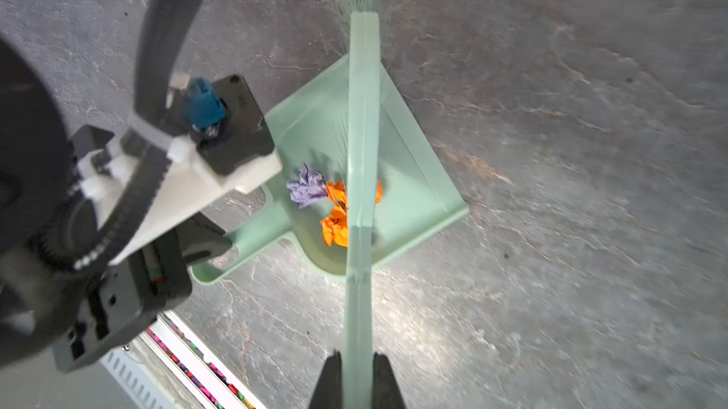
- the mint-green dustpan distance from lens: 9.9 inches
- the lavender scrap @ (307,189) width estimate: 1.3 inches
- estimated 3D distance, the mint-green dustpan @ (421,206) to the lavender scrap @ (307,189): 3.8 inches
